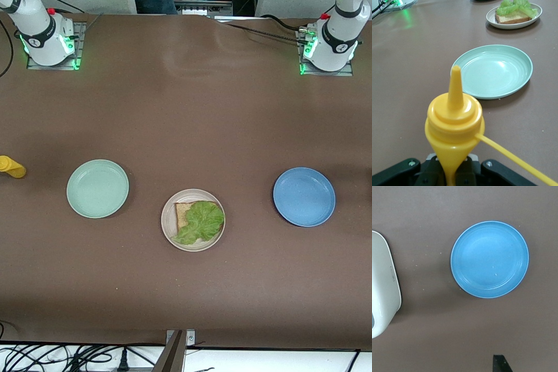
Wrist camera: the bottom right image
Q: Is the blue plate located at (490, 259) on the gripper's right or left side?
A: Right
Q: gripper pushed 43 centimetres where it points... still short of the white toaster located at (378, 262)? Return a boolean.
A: False
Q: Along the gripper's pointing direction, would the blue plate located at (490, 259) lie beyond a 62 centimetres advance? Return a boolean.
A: False
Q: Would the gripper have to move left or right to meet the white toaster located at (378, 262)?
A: Left
